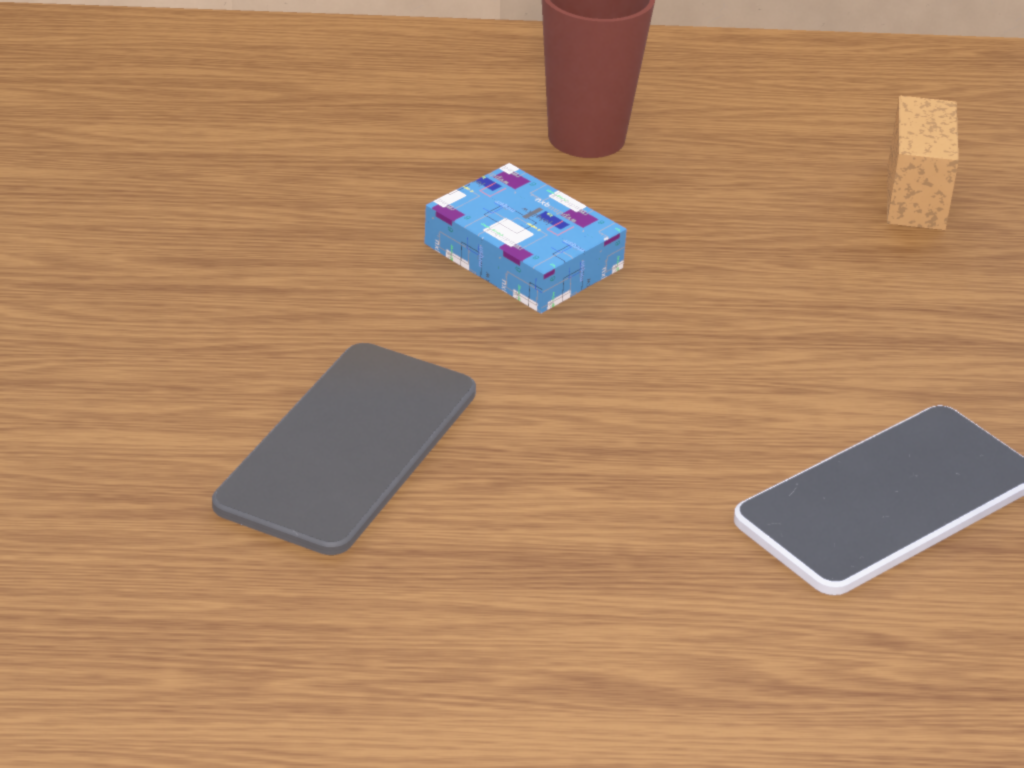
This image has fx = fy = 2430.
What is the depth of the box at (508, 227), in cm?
137.7
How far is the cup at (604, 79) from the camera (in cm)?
143.7
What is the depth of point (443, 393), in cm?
125.1
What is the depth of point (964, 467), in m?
1.224
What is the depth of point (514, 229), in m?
1.342
